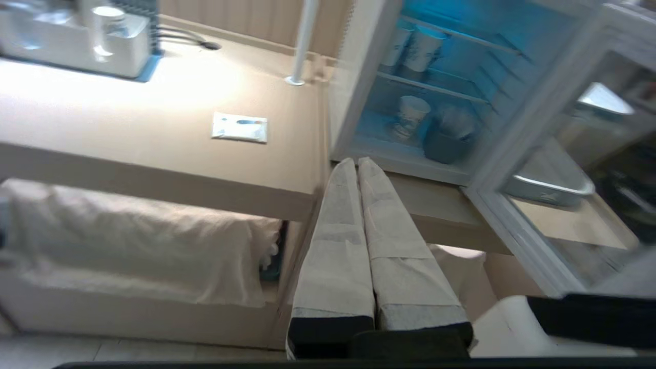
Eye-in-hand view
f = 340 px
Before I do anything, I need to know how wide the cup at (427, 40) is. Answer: 7.5 cm
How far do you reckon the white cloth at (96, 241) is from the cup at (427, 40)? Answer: 102.4 cm
